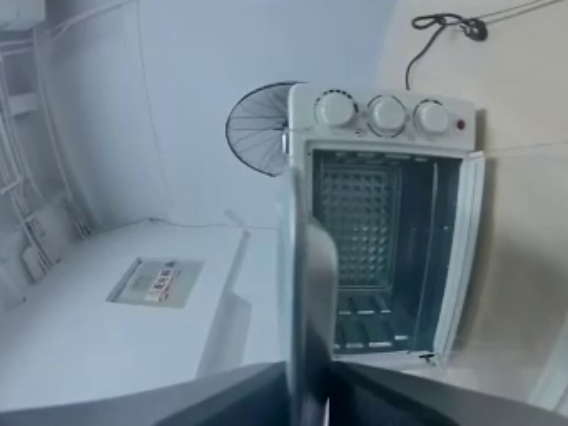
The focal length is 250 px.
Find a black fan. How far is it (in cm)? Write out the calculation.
Position in the image: (256, 126)
Edge pixels: (253, 167), (263, 87)
Size in the image = √((263 - 253)² + (167 - 87)²) = 81 px
Real size ≈ 46.1 cm
Depth = focal length · real size / size in the image = 250 · 46.1 / 81 = 142.3 cm
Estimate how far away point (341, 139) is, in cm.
29.9
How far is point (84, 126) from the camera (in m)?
1.56
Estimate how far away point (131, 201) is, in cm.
196.7
